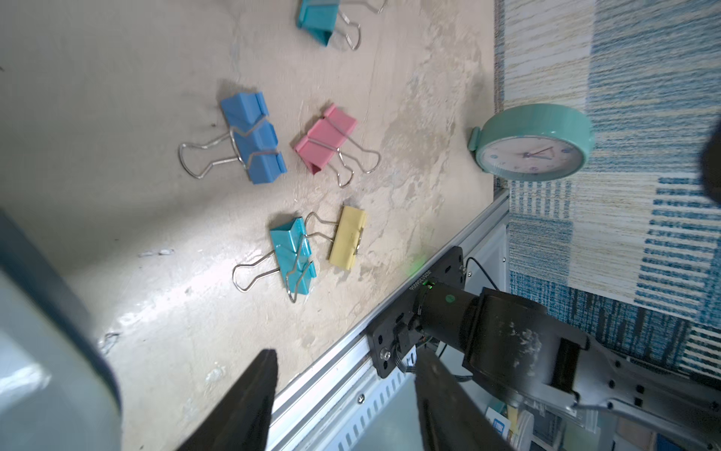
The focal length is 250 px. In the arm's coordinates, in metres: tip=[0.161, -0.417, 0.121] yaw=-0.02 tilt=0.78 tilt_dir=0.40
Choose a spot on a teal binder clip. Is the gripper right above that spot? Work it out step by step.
Teal binder clip: at (289, 237)
Where the gripper would land: (244, 276)
Offset right in the picture: about 0.027 m
Offset up in the picture: about 0.025 m
Picture right, in the arm's axes = (cos(yaw), sin(yaw)) = (cos(-0.02), sin(-0.02)) = (1.000, -0.020)
Picture up, in the arm's axes = (-sin(yaw), cos(yaw)) = (0.020, 1.000)
Move = offset right * picture right + offset up * picture up = 0.027 * (1.000, -0.020) + 0.025 * (0.020, 1.000) = (0.028, 0.024) m
Target = tip + move = (0.161, -0.417) + (0.028, 0.024) = (0.189, -0.393) m
Distance to move = sqrt(0.028^2 + 0.024^2) = 0.037 m
Lined up (within 0.02 m)? 0.037 >= 0.02, so no
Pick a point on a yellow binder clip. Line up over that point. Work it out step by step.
Yellow binder clip: at (351, 224)
Where the gripper would land: (244, 276)
Offset right in the picture: about 0.087 m
Offset up in the picture: about 0.024 m
Picture right, in the arm's axes = (cos(yaw), sin(yaw)) = (cos(-0.02), sin(-0.02)) = (1.000, -0.020)
Picture up, in the arm's axes = (-sin(yaw), cos(yaw)) = (0.020, 1.000)
Move = offset right * picture right + offset up * picture up = 0.087 * (1.000, -0.020) + 0.024 * (0.020, 1.000) = (0.087, 0.022) m
Target = tip + move = (0.161, -0.417) + (0.087, 0.022) = (0.248, -0.395) m
Distance to move = sqrt(0.087^2 + 0.022^2) = 0.090 m
Lined up before moving (within 0.02 m)? 0.090 >= 0.02, so no
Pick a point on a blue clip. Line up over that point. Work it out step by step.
Blue clip: at (254, 139)
Where the gripper would land: (244, 276)
Offset right in the picture: about 0.007 m
Offset up in the picture: about 0.084 m
Picture right, in the arm's axes = (cos(yaw), sin(yaw)) = (cos(-0.02), sin(-0.02)) = (1.000, -0.020)
Picture up, in the arm's axes = (-sin(yaw), cos(yaw)) = (0.020, 1.000)
Move = offset right * picture right + offset up * picture up = 0.007 * (1.000, -0.020) + 0.084 * (0.020, 1.000) = (0.009, 0.084) m
Target = tip + move = (0.161, -0.417) + (0.009, 0.084) = (0.170, -0.333) m
Distance to move = sqrt(0.009^2 + 0.084^2) = 0.084 m
Lined up before moving (within 0.02 m)? 0.084 >= 0.02, so no
